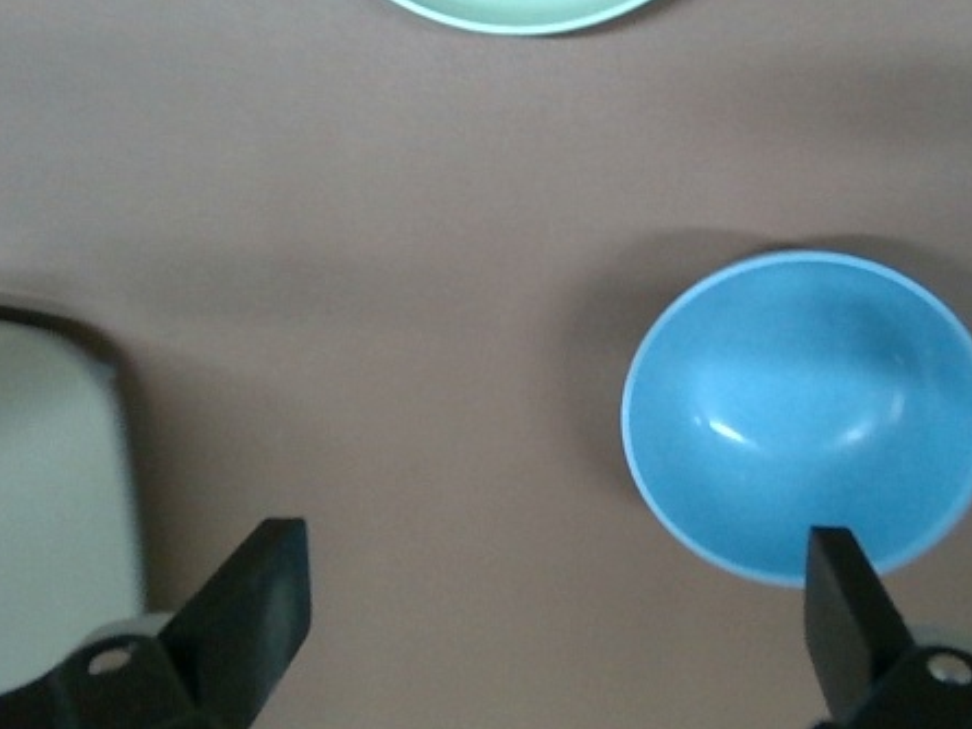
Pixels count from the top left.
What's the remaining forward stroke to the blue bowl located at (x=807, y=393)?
193 millimeters

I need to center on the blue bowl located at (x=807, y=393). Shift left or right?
Right

